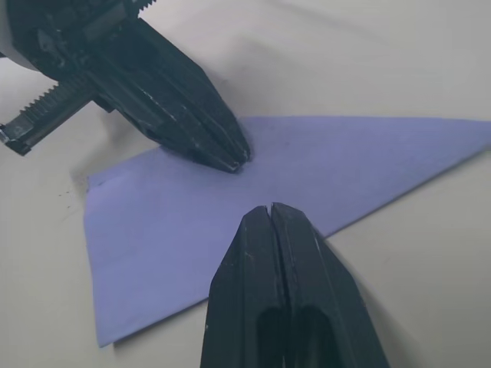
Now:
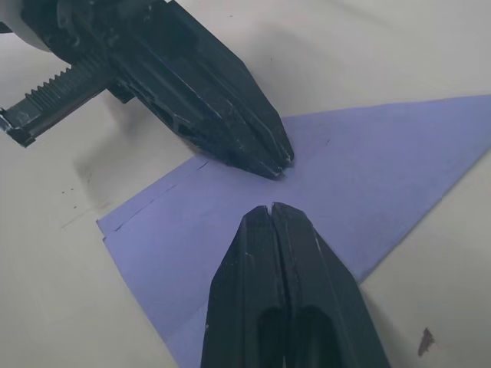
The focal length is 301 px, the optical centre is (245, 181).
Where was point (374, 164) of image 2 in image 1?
[321, 163]
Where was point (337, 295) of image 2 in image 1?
on the gripper
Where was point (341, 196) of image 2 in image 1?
[288, 194]
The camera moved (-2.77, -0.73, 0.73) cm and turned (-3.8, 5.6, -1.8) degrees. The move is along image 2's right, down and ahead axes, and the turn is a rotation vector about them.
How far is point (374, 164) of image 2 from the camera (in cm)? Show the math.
Same point in image 1: (321, 163)
Lens distortion: small
With the camera's turn undone = (321, 163) rotated by (3.8, -5.6, 1.8) degrees = (292, 145)
Disparity in x = 292 - 374 = -82 px
Pixels from centre = 292 - 245 = 47 px
Depth = (focal length · move right - pixels from centre · move ahead) / disparity = (301 · (-2.77) - 47 · 0.73) / (-82) = (-833.77 - 34.31) / (-82) = -868.08 / (-82) = 10.6 cm
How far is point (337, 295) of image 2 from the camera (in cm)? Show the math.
Same point in image 1: it moves with the camera, so can't triangulate
Depth ≈ 6.0 cm
